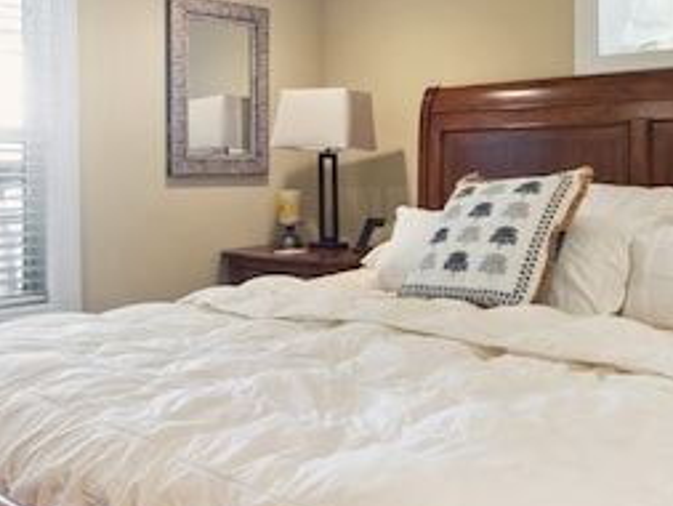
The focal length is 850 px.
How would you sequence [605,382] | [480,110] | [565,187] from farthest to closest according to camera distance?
[480,110] → [565,187] → [605,382]

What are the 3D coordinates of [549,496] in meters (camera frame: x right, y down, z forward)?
(0.26, 0.29, 1.03)

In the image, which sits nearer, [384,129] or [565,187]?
[565,187]

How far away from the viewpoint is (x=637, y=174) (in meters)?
3.08

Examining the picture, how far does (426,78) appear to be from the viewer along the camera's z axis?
4.01 m

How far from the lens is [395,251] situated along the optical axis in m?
2.86

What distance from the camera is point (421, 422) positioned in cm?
137

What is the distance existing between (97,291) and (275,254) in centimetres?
77

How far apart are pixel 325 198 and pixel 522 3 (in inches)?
56.7

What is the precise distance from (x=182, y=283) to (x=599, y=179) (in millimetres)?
1983

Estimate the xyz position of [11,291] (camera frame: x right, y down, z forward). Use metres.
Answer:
(-1.29, 0.14, 3.66)

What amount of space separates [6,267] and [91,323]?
1.49 m

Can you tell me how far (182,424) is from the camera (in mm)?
1380

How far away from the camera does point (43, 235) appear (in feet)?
12.1

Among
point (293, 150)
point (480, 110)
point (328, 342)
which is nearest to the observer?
point (328, 342)

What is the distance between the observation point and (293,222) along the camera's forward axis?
4.29 meters

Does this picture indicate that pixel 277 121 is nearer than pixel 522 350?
No

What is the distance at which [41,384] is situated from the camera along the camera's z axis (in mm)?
1674

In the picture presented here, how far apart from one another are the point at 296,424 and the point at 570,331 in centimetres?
80

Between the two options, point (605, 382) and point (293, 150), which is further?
point (293, 150)

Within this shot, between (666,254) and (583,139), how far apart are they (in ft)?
3.47

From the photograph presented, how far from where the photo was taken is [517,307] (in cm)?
222

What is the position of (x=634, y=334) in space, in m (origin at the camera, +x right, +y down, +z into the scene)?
(0.67, 0.18, 1.85)
